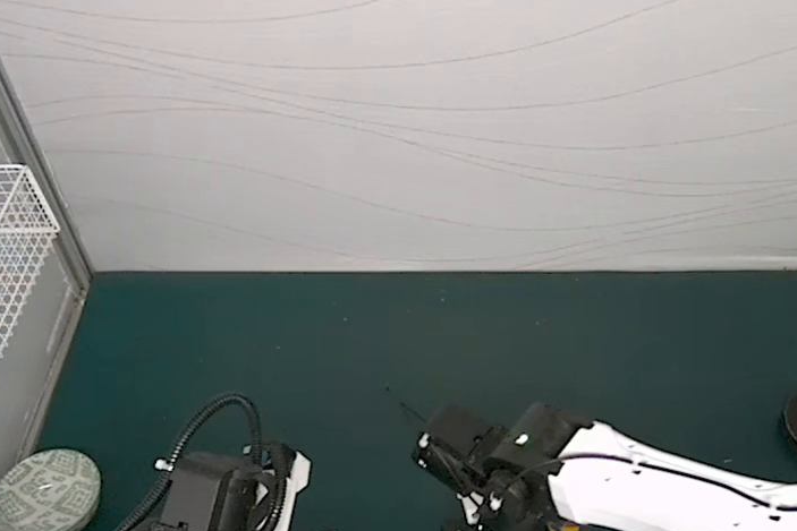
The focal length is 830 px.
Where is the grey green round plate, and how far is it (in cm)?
(49, 496), 98.1 cm
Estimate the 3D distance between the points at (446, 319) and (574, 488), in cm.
61.0
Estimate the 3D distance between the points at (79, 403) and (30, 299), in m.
0.36
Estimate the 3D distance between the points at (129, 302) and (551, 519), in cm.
83.1
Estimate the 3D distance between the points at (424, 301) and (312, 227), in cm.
19.6
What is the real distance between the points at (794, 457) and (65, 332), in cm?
102.4
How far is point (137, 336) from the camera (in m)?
1.18
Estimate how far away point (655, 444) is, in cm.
59.5
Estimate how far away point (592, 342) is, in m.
1.17
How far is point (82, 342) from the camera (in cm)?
117.1
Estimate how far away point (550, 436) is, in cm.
62.6
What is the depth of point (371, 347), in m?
1.16
